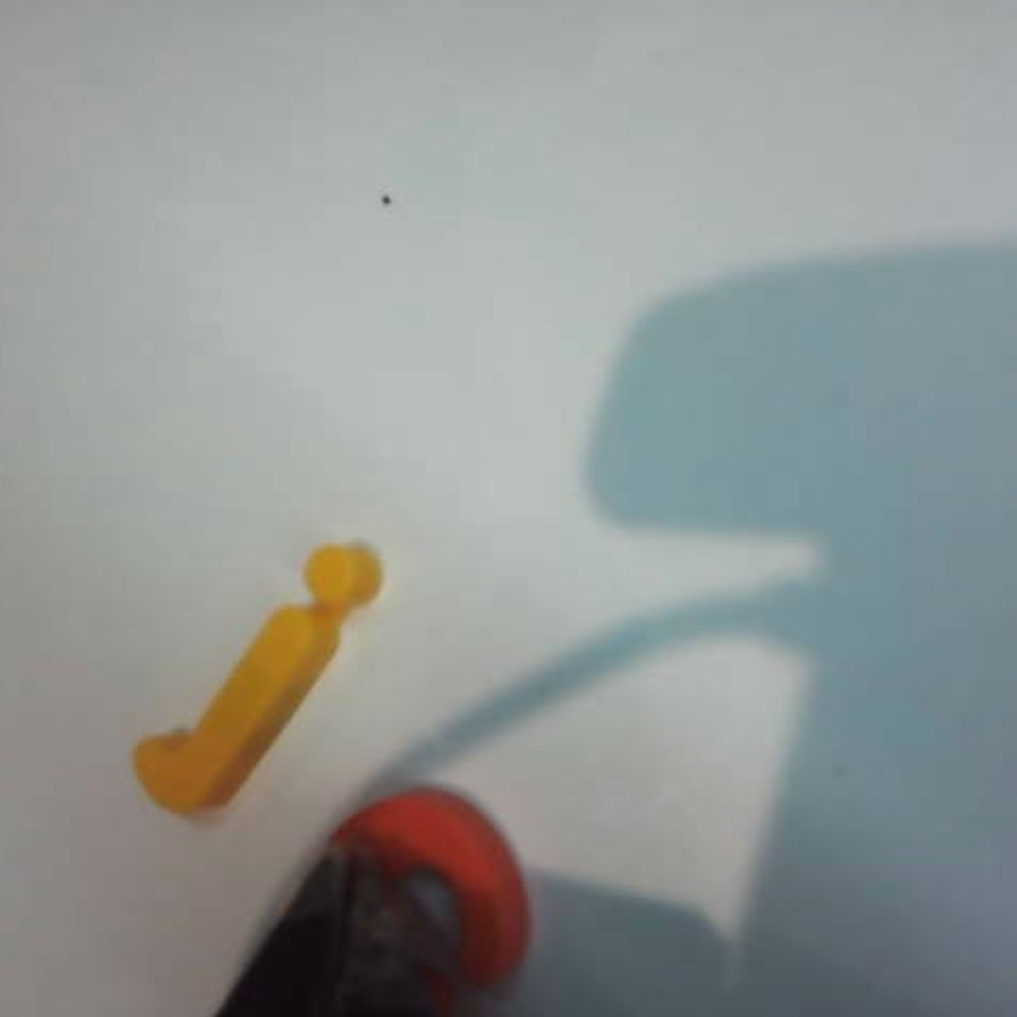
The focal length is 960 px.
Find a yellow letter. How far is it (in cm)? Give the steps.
Position in the image: (253, 687)
Endpoints: (155, 803), (379, 557)
Size in pixels = √((379 - 155)² + (803 - 557)²) = 333 px
Physical size ≈ 4.1 cm
Distance = focal length × physical size / size in pixels = 960 × 4.1 / 333 = 11.8 cm
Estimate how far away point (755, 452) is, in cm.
9.1
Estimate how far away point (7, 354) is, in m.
0.15
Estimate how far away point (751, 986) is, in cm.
8.6
